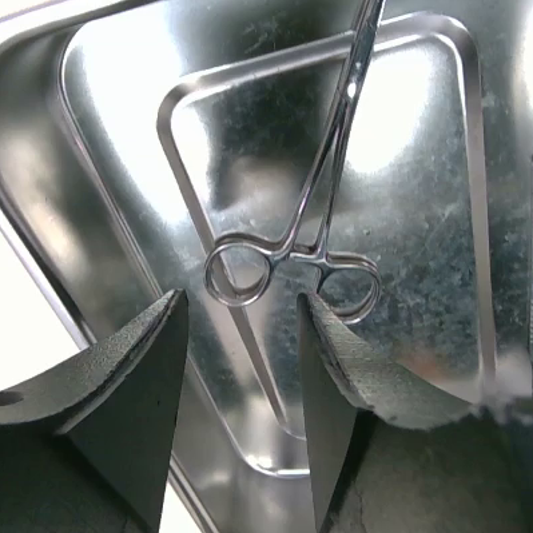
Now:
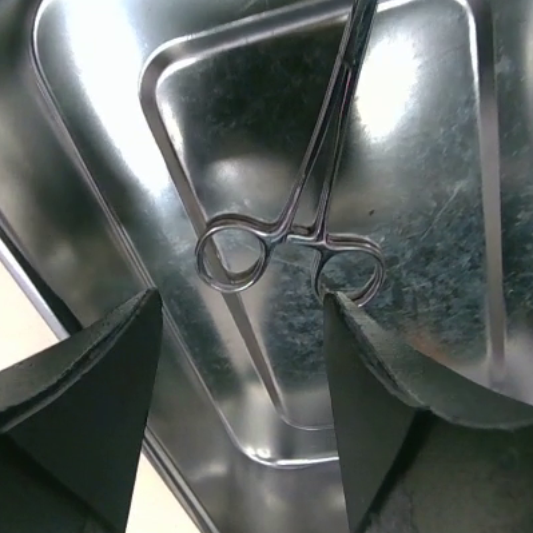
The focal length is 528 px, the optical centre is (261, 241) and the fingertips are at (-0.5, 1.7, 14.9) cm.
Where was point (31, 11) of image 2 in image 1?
[58, 55]
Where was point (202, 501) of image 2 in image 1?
[207, 508]
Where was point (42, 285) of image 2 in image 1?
[66, 298]
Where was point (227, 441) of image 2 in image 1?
[231, 450]
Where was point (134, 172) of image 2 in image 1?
[147, 193]
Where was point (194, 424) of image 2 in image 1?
[200, 433]
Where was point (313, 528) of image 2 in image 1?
out of view
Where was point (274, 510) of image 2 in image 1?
[274, 518]
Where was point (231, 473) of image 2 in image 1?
[234, 482]
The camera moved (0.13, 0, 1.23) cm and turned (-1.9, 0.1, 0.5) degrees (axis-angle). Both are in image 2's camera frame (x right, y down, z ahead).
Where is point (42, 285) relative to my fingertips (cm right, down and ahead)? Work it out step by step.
Match in image 1: (66, 298)
Lens distortion: small
With the camera's turn undone = (66, 298) rotated by (1.9, -0.1, -0.5) degrees = (66, 282)
Shift in x = 66 - 42 = 24 px
Pixels from centre = 66 - 261 = -195 px
Depth = (focal length · move right - pixels from centre · move ahead) / shift = (528 · 0.13 - (-195) · 1.23) / 24 = (68.64 - (-239.85)) / 24 = 308.49 / 24 = 12.9 cm
Right of the camera = (x - centre x) · depth / focal length = (42 - 261) · 12.9 / 528 = -5.4 cm
Down from the camera = (y - centre y) · depth / focal length = (285 - 241) · 12.9 / 528 = 1.1 cm
Offset = (right, down, depth) - fingertips = (-5.4, 1.1, 12.9) - (-0.5, 1.7, 14.9) = (-4.9, -0.6, -2.0) cm
Between the fingers? no
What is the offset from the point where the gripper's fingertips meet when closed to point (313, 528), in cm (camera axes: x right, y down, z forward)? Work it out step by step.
Match in image 1: out of view, so can't triangulate
Depth by eye ≈ 21.2 cm
Right of the camera ≈ 2.1 cm
Down from the camera ≈ 11.7 cm
Offset = (right, down, depth) - fingertips = (2.1, 11.7, 21.2) - (-0.5, 1.7, 14.9) = (2.6, 10.0, 6.3) cm
Between the fingers? no
